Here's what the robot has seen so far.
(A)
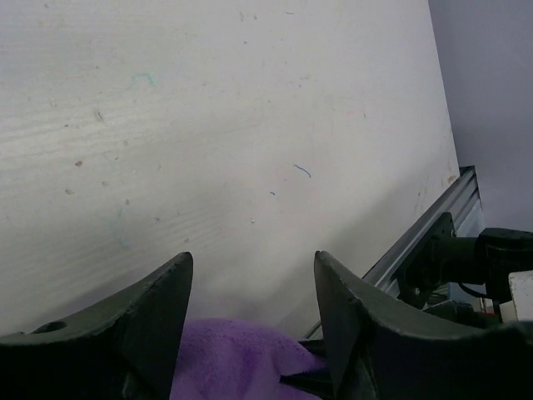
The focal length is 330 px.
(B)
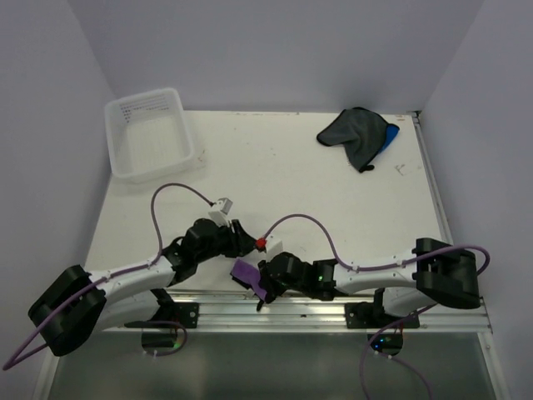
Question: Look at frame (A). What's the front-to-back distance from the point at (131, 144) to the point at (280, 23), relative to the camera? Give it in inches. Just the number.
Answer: 3.8

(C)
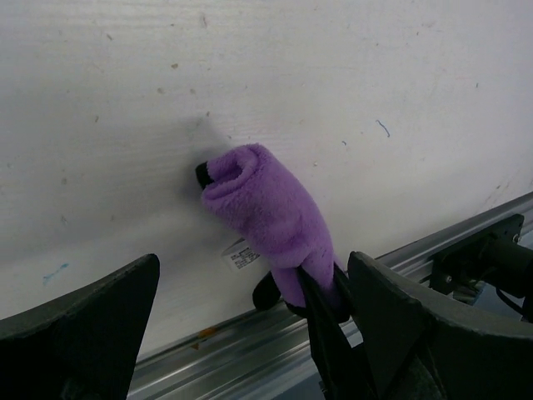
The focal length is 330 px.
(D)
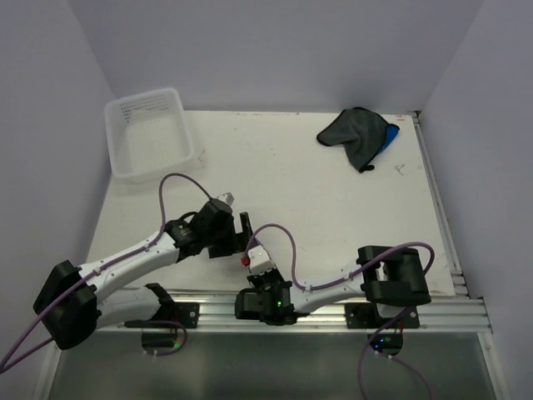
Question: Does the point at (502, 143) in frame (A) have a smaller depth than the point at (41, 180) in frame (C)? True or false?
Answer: False.

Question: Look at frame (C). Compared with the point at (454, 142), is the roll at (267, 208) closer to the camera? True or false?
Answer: True.

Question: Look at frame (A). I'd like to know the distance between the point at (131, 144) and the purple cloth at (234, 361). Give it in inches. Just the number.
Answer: 5.3

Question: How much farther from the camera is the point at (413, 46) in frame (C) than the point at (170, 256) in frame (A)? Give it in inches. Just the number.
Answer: 2.5

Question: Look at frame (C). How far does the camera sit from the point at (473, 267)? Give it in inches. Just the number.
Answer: 16.5

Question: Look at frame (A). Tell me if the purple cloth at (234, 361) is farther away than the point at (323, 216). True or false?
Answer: False.

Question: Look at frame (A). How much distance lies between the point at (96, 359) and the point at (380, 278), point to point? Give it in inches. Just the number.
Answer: 13.9

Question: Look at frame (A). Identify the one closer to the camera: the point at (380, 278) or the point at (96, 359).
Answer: point at (96, 359)

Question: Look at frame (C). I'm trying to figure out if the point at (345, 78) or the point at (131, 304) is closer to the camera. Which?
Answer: point at (131, 304)

